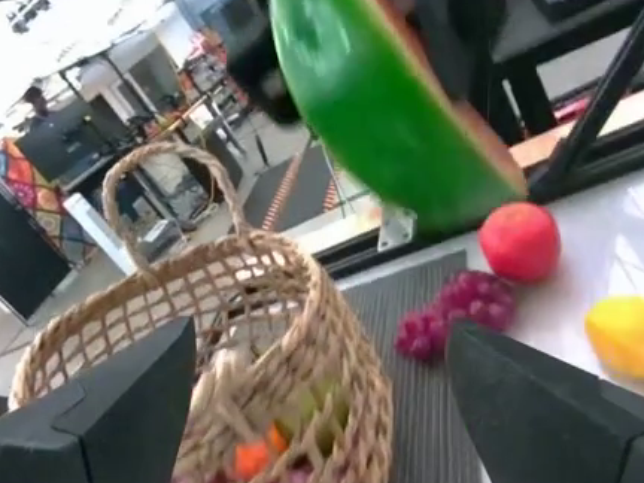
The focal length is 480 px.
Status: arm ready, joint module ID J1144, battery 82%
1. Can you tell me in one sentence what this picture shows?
A gripper's-eye view shows a woven basket with some items inside, a watermelon slice held up above the table, and grapes, a red round fruit and a yellow fruit nearby, with a cluttered workspace behind.
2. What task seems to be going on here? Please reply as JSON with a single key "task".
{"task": "putting fruit into a woven basket"}
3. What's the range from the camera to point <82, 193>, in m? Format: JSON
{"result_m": 3.750}
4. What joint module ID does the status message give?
It's J1144.
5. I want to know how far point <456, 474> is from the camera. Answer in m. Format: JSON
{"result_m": 0.370}
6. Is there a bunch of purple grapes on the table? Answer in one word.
Yes
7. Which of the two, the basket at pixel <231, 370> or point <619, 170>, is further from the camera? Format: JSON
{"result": "point <619, 170>"}
